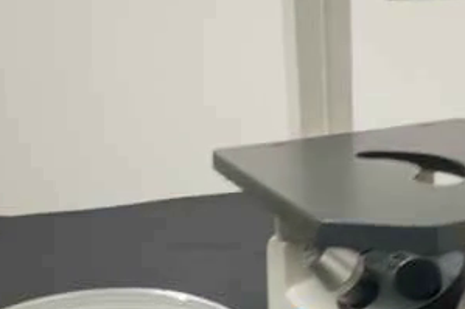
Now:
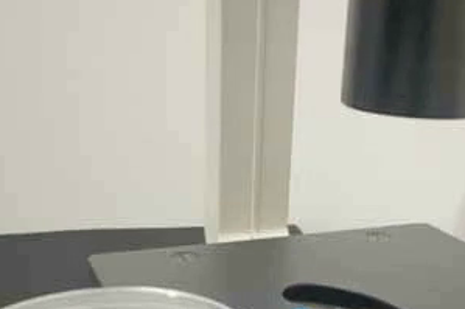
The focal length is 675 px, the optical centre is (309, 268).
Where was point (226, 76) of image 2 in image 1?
[294, 4]
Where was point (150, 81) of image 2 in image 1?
[216, 56]
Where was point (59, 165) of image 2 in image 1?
[143, 139]
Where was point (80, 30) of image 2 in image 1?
[153, 15]
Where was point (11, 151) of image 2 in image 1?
[101, 129]
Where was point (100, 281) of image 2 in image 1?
[214, 156]
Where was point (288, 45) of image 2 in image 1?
out of view
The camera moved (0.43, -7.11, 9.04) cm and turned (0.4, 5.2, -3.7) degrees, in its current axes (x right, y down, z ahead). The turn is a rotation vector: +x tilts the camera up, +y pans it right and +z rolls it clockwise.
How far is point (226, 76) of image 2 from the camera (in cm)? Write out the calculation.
Same point in image 1: (294, 4)
Lens distortion: small
Corrected for the turn = (294, 4) rotated by (-0.4, -5.2, 3.7) degrees = (250, 6)
Disparity in y = 6 - 76 = -70 px
Pixels from centre = 6 - 268 = -262 px
Depth = (focal length · move down - pixels from centre · move ahead) / disparity = (675 · (-7.11) - (-262) · 9.04) / (-70) = (-4799.25 - (-2368.48)) / (-70) = -2430.77 / (-70) = 34.7 cm
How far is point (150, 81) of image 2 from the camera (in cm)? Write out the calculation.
Same point in image 1: (216, 56)
Lens distortion: small
Corrected for the turn = (216, 56) rotated by (-0.4, -5.2, 3.7) degrees = (167, 50)
Disparity in y = 50 - 81 = -31 px
Pixels from centre = 50 - 268 = -218 px
Depth = (focal length · move down - pixels from centre · move ahead) / disparity = (675 · (-7.11) - (-218) · 9.04) / (-31) = (-4799.25 - (-1970.72)) / (-31) = -2828.53 / (-31) = 91.2 cm
